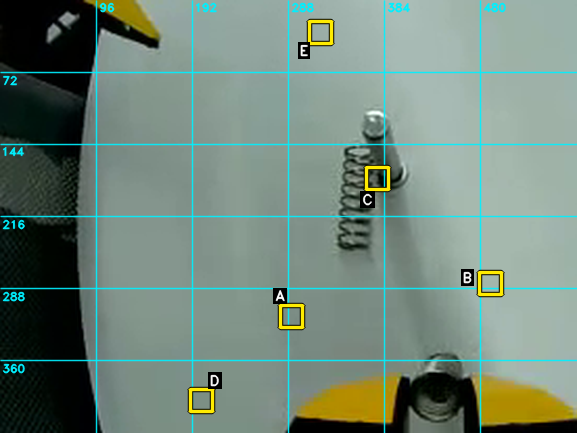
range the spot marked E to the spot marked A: 0.17 m.
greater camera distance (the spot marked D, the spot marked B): The spot marked D.
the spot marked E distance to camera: 0.26 m.
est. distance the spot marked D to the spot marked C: 0.15 m.
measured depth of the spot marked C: 0.22 m.
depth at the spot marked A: 0.22 m.
